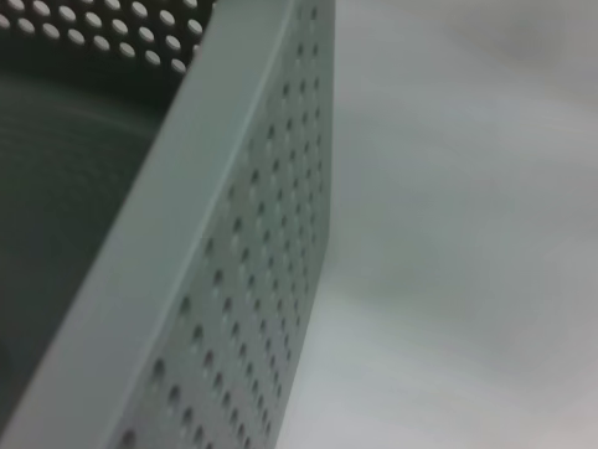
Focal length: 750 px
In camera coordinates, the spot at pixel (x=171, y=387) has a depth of 0.110 meters.
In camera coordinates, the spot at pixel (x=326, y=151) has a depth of 0.204 meters.
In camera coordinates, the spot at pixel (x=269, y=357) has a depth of 0.176 meters.
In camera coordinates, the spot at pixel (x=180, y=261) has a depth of 0.081 meters.
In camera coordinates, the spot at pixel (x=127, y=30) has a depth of 0.255 meters.
